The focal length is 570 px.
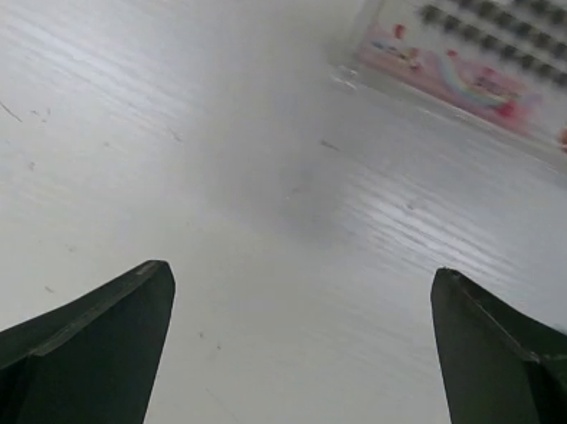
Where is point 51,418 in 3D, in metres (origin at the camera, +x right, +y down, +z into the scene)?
(-0.036, 0.032, 0.089)

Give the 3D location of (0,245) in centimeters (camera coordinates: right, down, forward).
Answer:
(-12.9, 1.5, 26.7)

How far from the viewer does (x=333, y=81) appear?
0.694ft

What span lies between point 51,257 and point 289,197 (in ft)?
0.384

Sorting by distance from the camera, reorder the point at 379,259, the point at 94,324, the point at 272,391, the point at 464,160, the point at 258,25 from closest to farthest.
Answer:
the point at 94,324 → the point at 258,25 → the point at 464,160 → the point at 379,259 → the point at 272,391

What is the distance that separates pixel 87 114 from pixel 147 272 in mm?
113

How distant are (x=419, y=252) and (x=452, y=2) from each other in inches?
4.28

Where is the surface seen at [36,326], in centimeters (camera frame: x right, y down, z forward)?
(-4.3, 2.0, 10.1)

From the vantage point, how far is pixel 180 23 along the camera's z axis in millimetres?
205

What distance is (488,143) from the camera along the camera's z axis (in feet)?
0.722

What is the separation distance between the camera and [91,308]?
11.0 cm

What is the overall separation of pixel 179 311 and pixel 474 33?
18.4 cm

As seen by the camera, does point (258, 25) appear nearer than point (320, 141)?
Yes

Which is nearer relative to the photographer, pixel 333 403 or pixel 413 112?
pixel 413 112

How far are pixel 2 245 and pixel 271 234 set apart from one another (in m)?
0.125

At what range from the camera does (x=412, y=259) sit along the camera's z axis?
0.254 m

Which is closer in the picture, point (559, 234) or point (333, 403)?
point (559, 234)

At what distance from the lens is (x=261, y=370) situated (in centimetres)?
30.1

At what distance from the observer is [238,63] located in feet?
0.692

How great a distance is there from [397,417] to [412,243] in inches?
4.81

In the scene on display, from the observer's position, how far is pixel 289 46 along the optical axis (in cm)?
20.6

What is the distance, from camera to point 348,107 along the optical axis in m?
0.216

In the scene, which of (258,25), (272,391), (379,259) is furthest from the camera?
(272,391)
